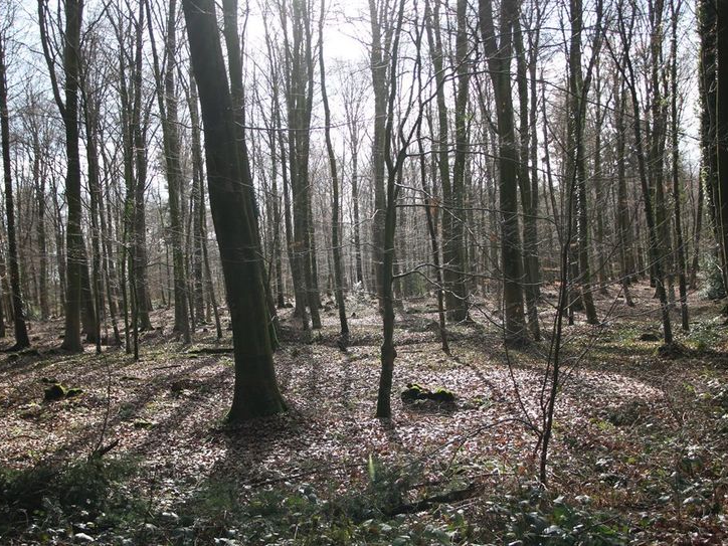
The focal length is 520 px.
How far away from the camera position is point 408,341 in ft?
54.6

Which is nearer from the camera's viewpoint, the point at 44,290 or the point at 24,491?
the point at 24,491

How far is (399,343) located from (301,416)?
8.51 metres

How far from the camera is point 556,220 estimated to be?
15.6ft

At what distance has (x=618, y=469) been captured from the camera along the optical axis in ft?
16.3

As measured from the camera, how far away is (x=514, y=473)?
4.88 meters

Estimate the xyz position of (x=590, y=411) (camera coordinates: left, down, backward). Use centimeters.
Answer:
(-318, 195, -745)

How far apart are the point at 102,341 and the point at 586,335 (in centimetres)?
1657

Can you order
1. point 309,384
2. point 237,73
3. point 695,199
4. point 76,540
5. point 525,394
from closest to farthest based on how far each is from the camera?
point 76,540
point 525,394
point 309,384
point 237,73
point 695,199

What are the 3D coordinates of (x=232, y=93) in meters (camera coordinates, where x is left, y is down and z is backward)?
(3.33, -4.56, -13.22)

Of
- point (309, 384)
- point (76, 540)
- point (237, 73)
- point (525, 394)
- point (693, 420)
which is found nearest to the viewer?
point (76, 540)

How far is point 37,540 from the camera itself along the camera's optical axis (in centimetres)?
414

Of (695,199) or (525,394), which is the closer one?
(525,394)

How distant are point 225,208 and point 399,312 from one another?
1701 cm

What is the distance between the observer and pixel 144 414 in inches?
351

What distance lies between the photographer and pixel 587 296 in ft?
51.5

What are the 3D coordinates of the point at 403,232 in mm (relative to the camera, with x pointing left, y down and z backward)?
(-2117, -2159, -28198)

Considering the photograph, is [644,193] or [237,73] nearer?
[644,193]

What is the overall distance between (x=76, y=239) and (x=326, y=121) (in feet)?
31.0

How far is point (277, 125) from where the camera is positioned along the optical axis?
19.4 meters

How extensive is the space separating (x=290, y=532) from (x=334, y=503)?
20.1 inches

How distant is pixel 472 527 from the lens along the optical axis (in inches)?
147

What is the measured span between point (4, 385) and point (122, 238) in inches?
193
